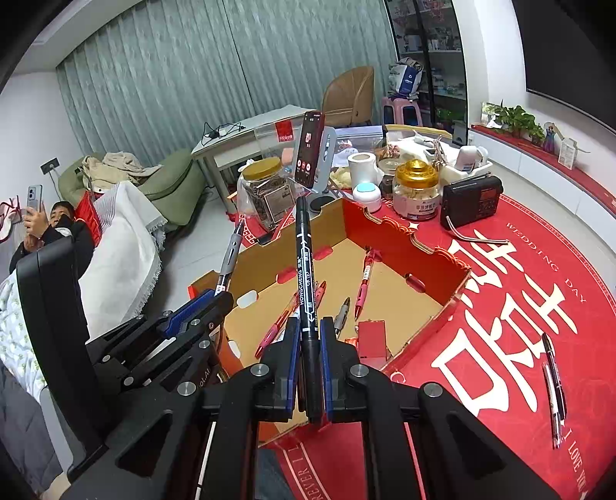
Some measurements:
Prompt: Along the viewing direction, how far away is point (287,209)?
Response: 25.0 in

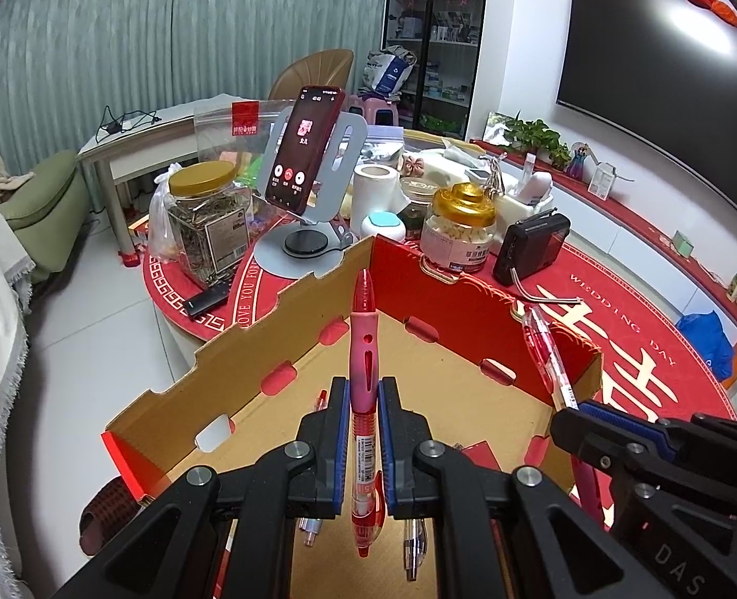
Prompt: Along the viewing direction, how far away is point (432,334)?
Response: 12.9 in

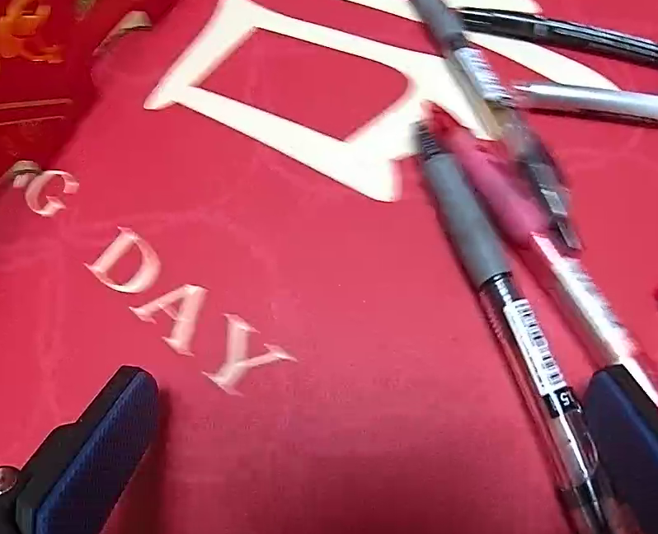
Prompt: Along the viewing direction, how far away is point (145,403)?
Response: 4.4 in

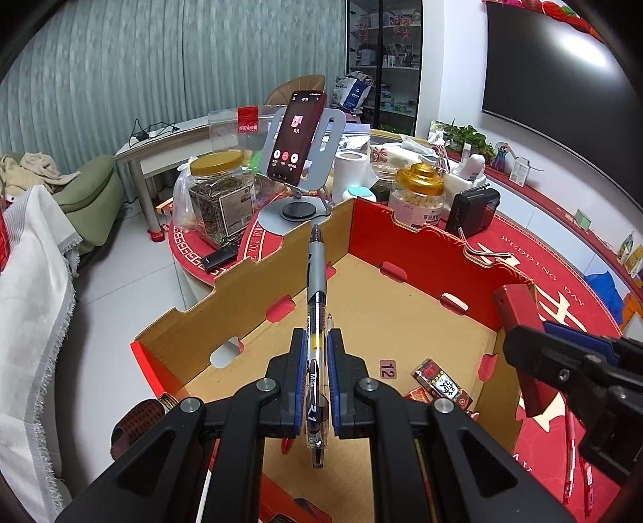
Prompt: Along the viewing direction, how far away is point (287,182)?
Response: 14.2 in

